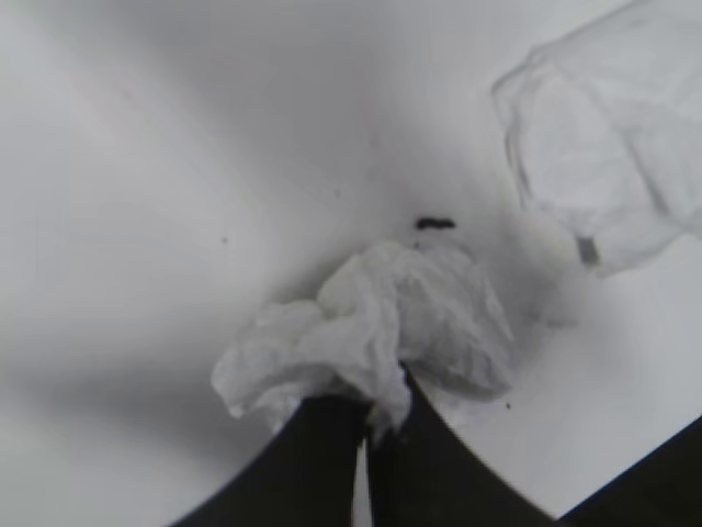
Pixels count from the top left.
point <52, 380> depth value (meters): 0.125
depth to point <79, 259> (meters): 0.117
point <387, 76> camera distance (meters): 0.122
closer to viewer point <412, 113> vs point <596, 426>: point <412, 113>
